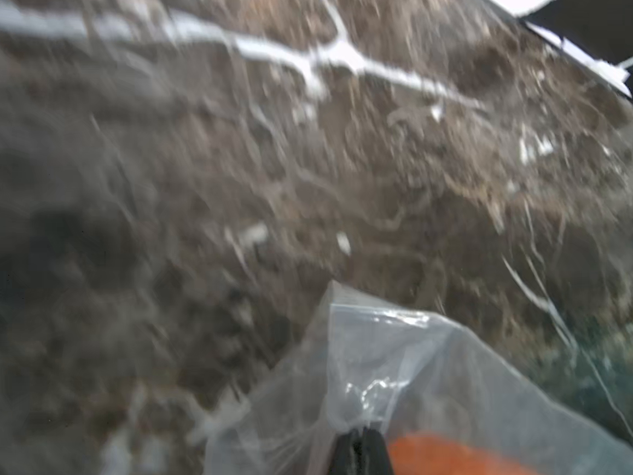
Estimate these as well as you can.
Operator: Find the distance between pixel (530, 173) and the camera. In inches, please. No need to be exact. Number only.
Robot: 9
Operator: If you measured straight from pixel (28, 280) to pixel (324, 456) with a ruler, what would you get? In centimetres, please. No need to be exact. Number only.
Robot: 9
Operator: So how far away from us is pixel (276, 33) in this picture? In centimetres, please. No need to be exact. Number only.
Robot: 16
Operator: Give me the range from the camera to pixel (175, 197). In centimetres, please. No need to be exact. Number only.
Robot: 13
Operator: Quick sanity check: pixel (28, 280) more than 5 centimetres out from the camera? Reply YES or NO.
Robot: YES.
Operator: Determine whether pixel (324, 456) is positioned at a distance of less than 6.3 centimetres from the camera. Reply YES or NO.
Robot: NO.
